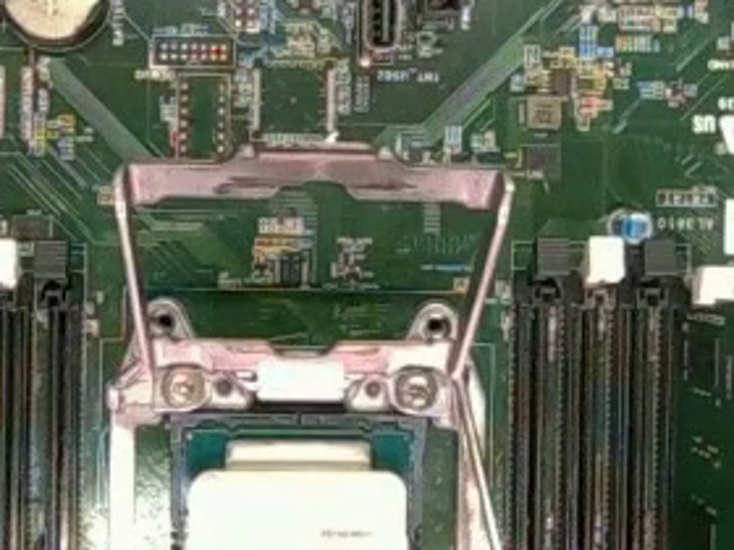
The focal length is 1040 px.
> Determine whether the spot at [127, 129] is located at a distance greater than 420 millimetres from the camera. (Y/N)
N
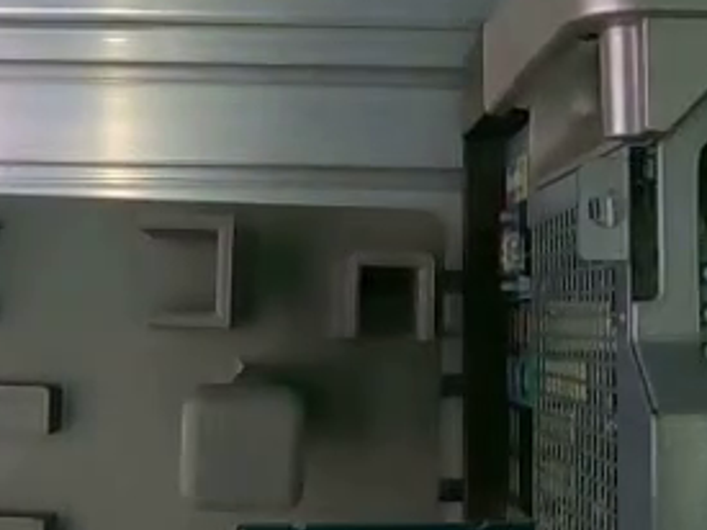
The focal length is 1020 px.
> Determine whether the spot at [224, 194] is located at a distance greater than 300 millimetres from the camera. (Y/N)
Y
